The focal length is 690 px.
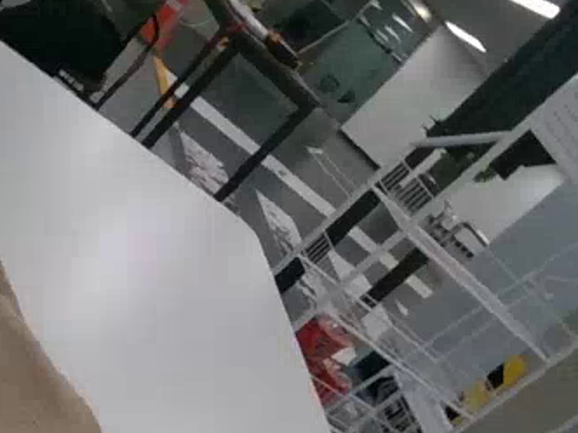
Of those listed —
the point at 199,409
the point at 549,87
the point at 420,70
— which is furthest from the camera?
the point at 420,70

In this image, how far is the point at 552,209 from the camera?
274.5cm

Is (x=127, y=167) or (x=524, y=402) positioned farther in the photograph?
(x=524, y=402)

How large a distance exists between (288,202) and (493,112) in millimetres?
3434

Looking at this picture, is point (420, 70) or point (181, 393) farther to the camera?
point (420, 70)

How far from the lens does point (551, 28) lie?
225.2 centimetres

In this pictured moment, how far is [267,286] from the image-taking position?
3.132 ft

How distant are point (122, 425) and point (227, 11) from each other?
190.7cm

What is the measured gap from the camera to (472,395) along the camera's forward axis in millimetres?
2569

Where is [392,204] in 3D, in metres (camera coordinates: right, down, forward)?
(0.261, -0.028, 1.809)

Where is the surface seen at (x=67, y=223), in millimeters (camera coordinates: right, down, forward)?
(-217, 7, 655)

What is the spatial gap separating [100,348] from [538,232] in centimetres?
245.3

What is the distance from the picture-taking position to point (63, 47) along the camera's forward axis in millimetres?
2417

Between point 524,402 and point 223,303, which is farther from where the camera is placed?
point 524,402

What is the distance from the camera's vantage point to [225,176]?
4705 millimetres

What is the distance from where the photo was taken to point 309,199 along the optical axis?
6348mm

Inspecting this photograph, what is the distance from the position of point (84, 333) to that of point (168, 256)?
0.813ft

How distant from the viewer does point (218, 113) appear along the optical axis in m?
6.049

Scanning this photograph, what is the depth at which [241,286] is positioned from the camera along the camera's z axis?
2.896ft

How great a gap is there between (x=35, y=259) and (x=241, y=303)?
1.061 ft

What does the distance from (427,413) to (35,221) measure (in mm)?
1928

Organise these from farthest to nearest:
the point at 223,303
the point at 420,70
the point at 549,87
the point at 420,70 > the point at 549,87 > the point at 223,303

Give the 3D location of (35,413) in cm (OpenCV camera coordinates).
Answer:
(-13.3, 10.3, 34.1)
